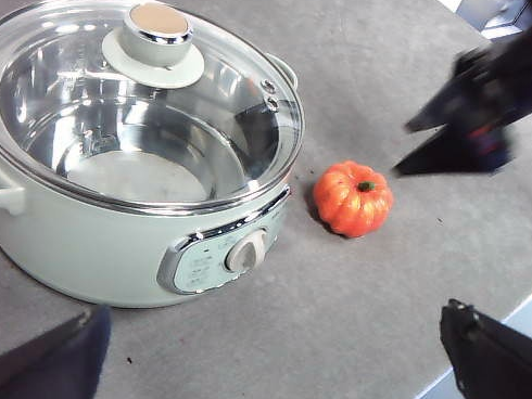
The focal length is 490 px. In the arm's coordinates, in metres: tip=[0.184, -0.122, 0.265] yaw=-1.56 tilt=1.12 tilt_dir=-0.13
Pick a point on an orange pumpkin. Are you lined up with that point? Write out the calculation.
Orange pumpkin: pixel (353, 196)
Going straight down, the gripper lands: below the image
Gap right in the image ≈ 0.140 m
Gap up in the image ≈ 0.288 m
Image right, in the arm's axes = (cos(yaw), sin(yaw)) = (cos(-1.56), sin(-1.56)) = (0.011, -1.000)
Image up, in the arm's axes = (-sin(yaw), cos(yaw)) = (1.000, 0.011)
Move = gap right × image right + gap up × image up = 0.140 × (0.011, -1.000) + 0.288 × (1.000, 0.011) = (0.290, -0.137) m
Goal = tip + move = (0.184, -0.122) + (0.290, -0.137) = (0.474, -0.259) m
Length of the move = √(0.290² + (-0.137)²) = 0.321 m
Lined up (within 0.02 m)? 0.321 ≥ 0.02, so no
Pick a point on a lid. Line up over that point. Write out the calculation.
Lid: pixel (126, 103)
Going straight down, the gripper lands: below the image
Gap right in the image ≈ -0.094 m
Gap up in the image ≈ 0.313 m
Image right, in the arm's axes = (cos(yaw), sin(yaw)) = (cos(-1.56), sin(-1.56)) = (0.011, -1.000)
Image up, in the arm's axes = (-sin(yaw), cos(yaw)) = (1.000, 0.011)
Move = gap right × image right + gap up × image up = -0.094 × (0.011, -1.000) + 0.313 × (1.000, 0.011) = (0.312, 0.097) m
Goal = tip + move = (0.184, -0.122) + (0.312, 0.097) = (0.496, -0.025) m
Length of the move = √(0.312² + 0.097²) = 0.327 m
Lined up already (within 0.02 m)? 0.327 ≥ 0.02, so no
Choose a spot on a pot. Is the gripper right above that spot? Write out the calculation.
Pot: pixel (131, 133)
Going straight down, the gripper lands: below the image
Gap right in the image ≈ -0.088 m
Gap up in the image ≈ 0.314 m
Image right, in the arm's axes = (cos(yaw), sin(yaw)) = (cos(-1.56), sin(-1.56)) = (0.011, -1.000)
Image up, in the arm's axes = (-sin(yaw), cos(yaw)) = (1.000, 0.011)
Move = gap right × image right + gap up × image up = -0.088 × (0.011, -1.000) + 0.314 × (1.000, 0.011) = (0.313, 0.091) m
Goal = tip + move = (0.184, -0.122) + (0.313, 0.091) = (0.497, -0.031) m
Length of the move = √(0.313² + 0.091²) = 0.326 m
Lined up (within 0.02 m)? 0.326 ≥ 0.02, so no
